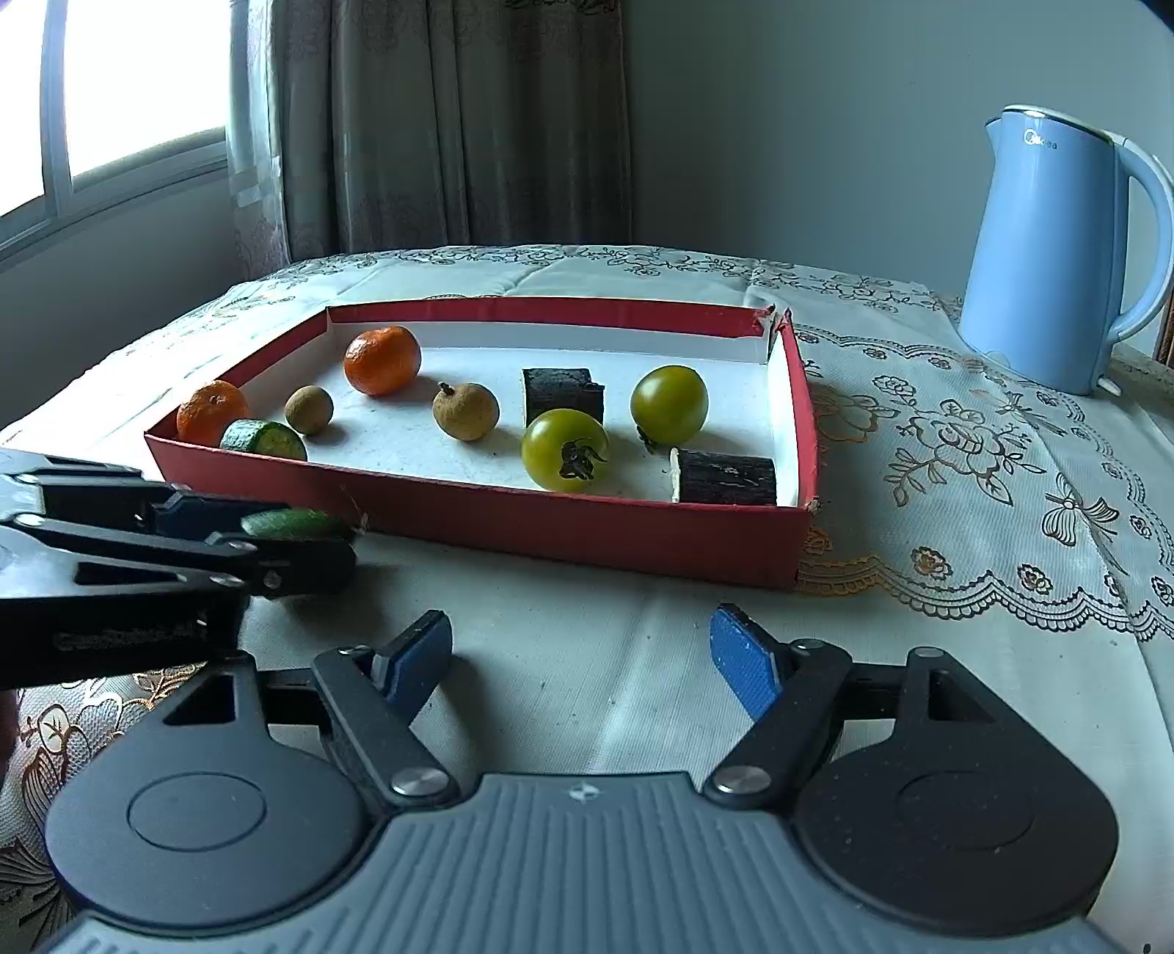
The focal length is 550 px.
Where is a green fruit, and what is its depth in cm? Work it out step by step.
Location: (564, 445)
Edges: (521, 450), (608, 450)
Span in the image = 608 - 521 = 87 px
Actual span ≈ 3.4 cm
Depth = focal length × actual span / span in the image = 550 × 3.4 / 87 = 21.5 cm
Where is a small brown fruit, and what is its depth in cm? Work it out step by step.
Location: (467, 412)
Edges: (433, 410), (499, 413)
Span in the image = √((499 - 433)² + (413 - 410)²) = 66 px
Actual span ≈ 3.1 cm
Depth = focal length × actual span / span in the image = 550 × 3.1 / 66 = 25.8 cm
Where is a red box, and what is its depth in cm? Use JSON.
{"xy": [703, 541], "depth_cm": 16.8}
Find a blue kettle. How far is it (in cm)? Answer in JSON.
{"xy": [1041, 310], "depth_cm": 30.5}
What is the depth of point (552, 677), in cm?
15.4
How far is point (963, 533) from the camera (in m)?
0.20
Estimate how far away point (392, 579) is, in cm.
18.5
